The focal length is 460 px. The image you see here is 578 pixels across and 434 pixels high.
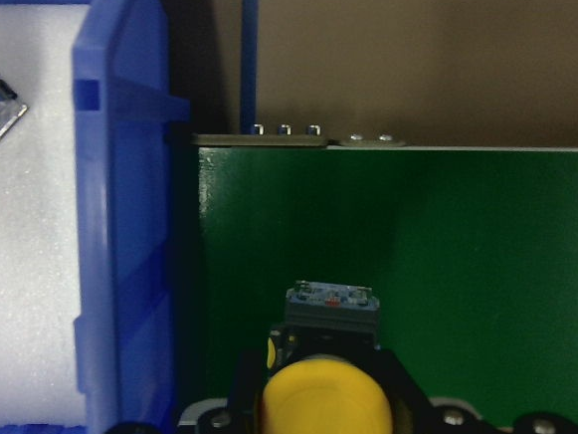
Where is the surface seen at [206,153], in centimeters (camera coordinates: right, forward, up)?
(-4.1, 22.6, 3.1)

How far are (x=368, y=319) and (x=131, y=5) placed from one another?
0.491 feet

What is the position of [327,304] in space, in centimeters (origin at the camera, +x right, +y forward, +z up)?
(1.4, 17.3, -3.3)

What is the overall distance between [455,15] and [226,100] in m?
0.149

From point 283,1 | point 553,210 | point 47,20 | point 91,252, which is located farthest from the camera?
point 283,1

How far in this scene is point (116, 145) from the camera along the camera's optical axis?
0.167 m

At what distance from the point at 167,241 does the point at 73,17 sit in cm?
13.9

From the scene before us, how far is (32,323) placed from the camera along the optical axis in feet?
0.924

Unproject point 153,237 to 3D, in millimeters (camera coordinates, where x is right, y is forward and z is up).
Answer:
(-65, 220, -10)

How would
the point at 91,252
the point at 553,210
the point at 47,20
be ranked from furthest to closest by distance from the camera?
the point at 47,20 → the point at 553,210 → the point at 91,252

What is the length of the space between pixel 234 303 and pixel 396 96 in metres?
0.162

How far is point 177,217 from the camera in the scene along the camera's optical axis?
231mm

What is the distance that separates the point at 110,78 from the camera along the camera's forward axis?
0.519 feet

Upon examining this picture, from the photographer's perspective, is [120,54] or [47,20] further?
[47,20]

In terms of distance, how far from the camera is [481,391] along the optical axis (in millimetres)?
245

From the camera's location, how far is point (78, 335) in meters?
0.170

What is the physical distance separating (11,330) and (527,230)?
30.2 cm

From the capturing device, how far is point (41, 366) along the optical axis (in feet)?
0.942

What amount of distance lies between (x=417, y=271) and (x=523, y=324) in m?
0.062

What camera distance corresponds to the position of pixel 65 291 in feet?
0.913

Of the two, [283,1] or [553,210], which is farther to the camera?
[283,1]

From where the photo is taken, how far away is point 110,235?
0.164 m

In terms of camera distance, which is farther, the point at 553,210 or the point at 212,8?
the point at 212,8
